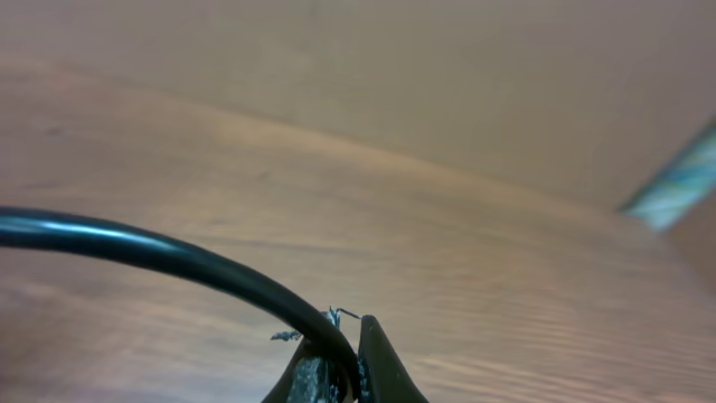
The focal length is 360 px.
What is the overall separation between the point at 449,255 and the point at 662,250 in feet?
1.440

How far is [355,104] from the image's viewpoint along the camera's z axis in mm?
594

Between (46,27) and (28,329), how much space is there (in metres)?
0.479

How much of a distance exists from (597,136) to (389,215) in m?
0.404

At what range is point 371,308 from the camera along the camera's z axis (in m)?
0.387

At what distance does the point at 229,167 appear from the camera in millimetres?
493

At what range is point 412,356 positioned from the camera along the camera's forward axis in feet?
1.171

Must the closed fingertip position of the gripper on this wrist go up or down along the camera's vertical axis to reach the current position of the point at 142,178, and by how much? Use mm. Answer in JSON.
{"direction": "up", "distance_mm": 60}

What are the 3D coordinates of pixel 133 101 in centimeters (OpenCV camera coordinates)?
(-33.6, -14.9, 54.7)

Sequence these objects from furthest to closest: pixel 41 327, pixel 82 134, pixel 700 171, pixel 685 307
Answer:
pixel 700 171
pixel 685 307
pixel 82 134
pixel 41 327

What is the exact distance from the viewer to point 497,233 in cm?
54.0

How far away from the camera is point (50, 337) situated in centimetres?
28.6

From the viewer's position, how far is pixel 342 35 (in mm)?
528

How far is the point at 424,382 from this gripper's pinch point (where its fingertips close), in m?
0.289

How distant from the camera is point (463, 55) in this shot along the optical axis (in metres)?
0.540

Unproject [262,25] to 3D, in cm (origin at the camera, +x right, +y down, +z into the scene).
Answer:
(-13.4, -25.2, 52.2)

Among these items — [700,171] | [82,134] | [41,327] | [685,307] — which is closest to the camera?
[41,327]

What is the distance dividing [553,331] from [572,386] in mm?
64

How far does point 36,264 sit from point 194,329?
15.6 cm

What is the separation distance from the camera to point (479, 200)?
59.2 centimetres

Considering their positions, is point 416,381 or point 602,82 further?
point 602,82

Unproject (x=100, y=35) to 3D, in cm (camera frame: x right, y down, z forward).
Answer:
(-38.3, -24.7, 53.9)

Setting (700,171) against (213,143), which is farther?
(700,171)

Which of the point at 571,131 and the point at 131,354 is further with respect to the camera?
the point at 571,131

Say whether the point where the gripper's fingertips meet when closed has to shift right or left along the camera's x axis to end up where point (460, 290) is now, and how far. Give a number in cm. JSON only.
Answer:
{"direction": "right", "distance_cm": 12.7}

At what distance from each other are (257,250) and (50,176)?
247mm

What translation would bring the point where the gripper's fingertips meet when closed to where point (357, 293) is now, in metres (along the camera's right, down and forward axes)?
(0.003, 0.068, 0.301)
